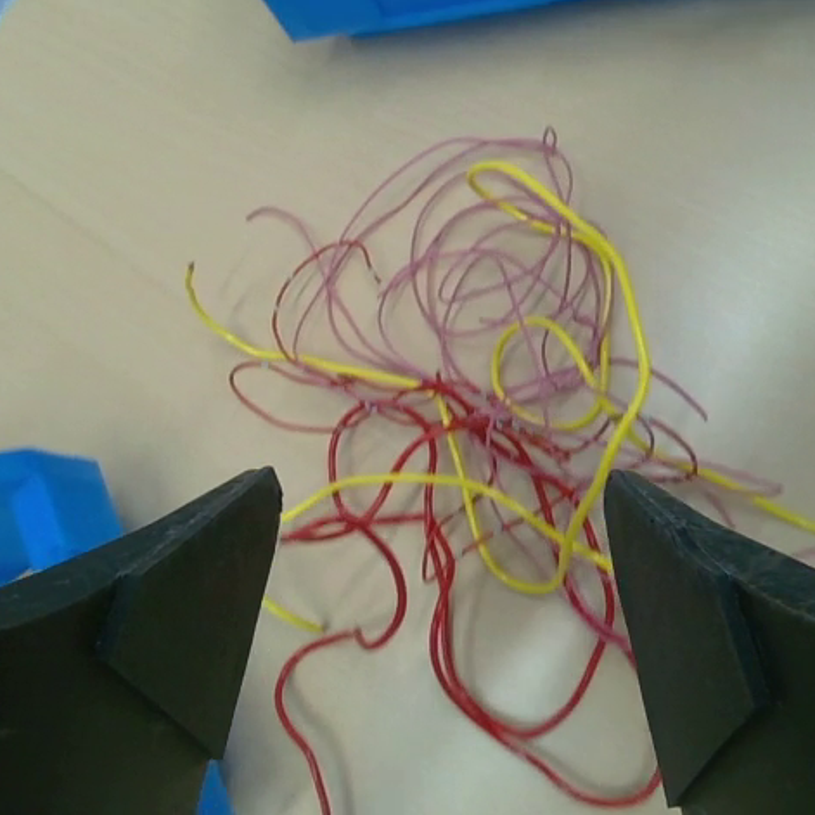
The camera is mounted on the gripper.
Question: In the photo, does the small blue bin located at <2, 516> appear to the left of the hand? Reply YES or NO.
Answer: YES.

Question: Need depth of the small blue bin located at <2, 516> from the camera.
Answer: 24.4cm.

